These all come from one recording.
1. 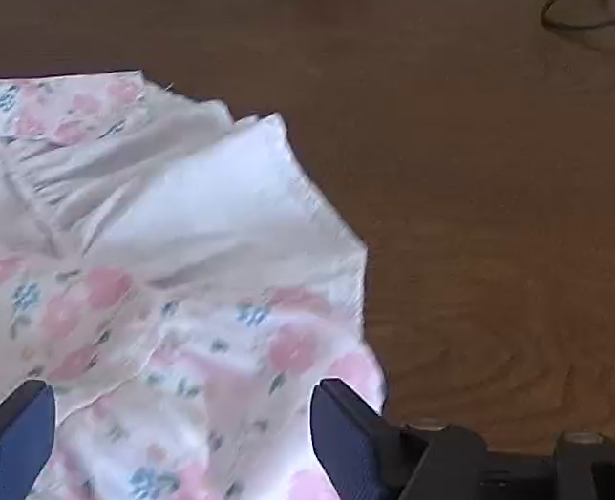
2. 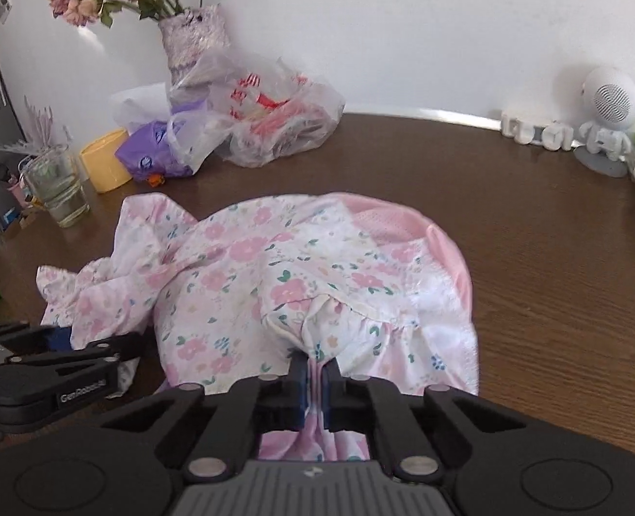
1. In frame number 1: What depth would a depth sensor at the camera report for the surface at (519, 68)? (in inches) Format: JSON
{"answer_in": 16.0}
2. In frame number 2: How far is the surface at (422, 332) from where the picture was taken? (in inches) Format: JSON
{"answer_in": 6.5}
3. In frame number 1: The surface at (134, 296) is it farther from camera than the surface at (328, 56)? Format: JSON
{"answer": false}
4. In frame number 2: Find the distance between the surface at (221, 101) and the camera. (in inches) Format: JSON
{"answer_in": 20.5}
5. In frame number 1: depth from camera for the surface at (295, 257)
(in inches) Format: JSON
{"answer_in": 11.2}
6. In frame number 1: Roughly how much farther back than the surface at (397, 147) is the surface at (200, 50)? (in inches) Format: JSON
{"answer_in": 2.8}
